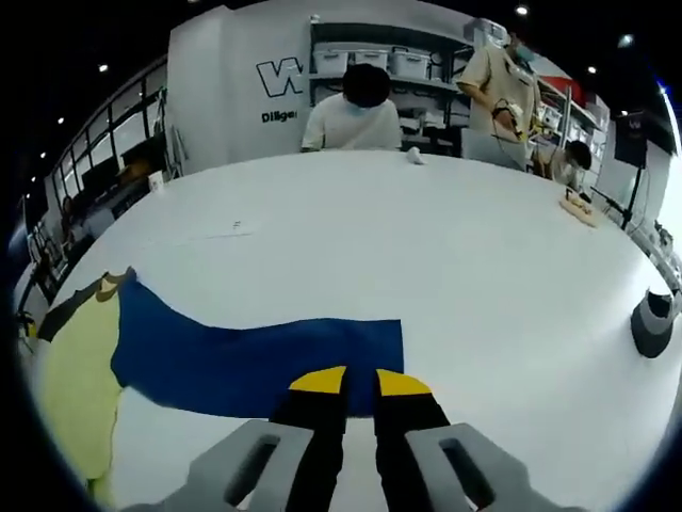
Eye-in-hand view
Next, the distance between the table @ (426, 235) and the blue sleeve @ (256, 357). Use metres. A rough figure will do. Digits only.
0.28
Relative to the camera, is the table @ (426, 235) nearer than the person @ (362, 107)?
Yes.
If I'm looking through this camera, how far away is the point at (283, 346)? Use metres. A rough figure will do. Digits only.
0.18
